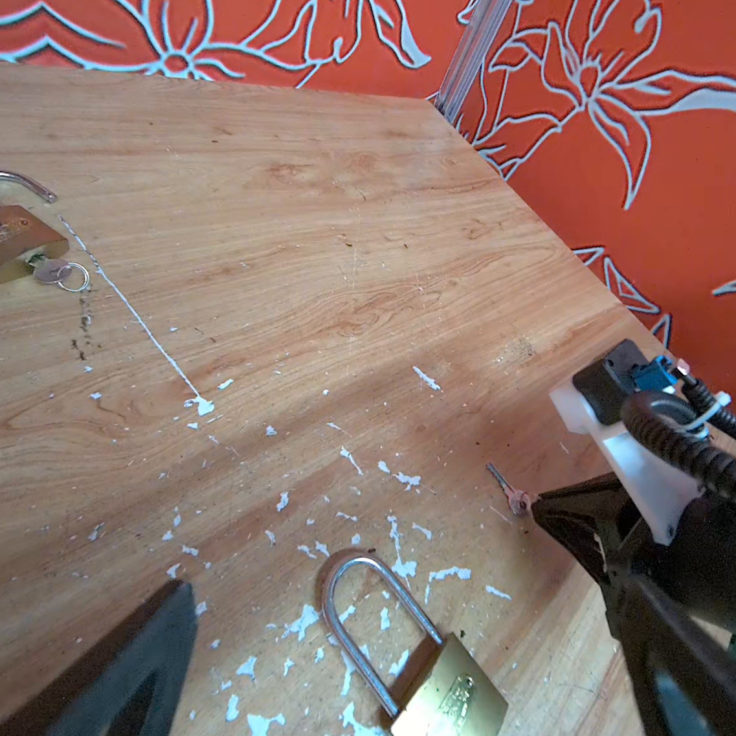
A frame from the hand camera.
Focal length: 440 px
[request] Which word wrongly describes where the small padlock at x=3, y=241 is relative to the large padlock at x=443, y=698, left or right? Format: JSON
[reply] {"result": "right"}
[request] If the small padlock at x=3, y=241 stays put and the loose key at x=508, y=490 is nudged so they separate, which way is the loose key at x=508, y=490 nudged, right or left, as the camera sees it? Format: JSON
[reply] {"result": "right"}
